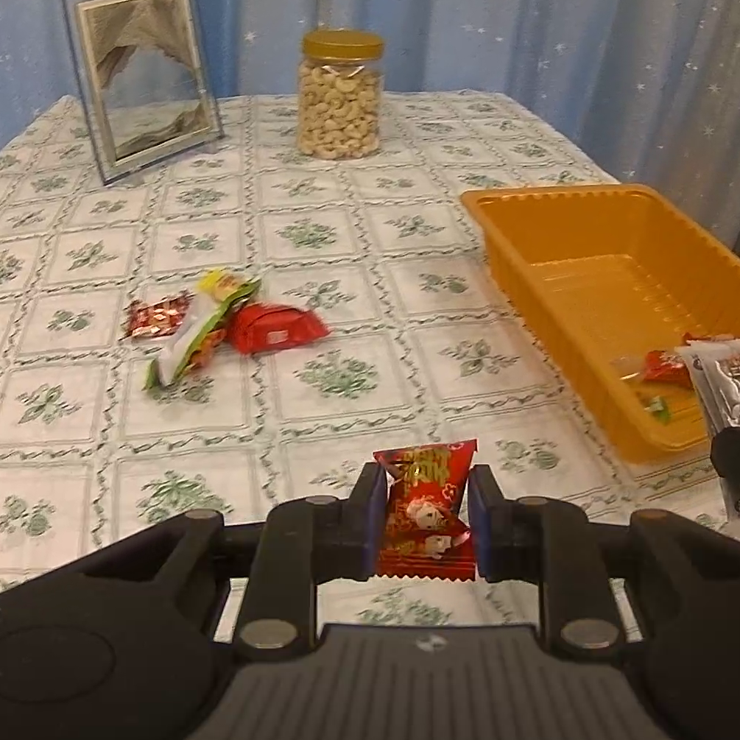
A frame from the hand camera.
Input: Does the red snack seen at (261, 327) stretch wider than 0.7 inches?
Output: yes
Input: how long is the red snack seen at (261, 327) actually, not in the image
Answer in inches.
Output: roughly 2.5 inches
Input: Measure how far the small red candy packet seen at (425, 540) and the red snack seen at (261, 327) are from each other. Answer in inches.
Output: roughly 9.6 inches
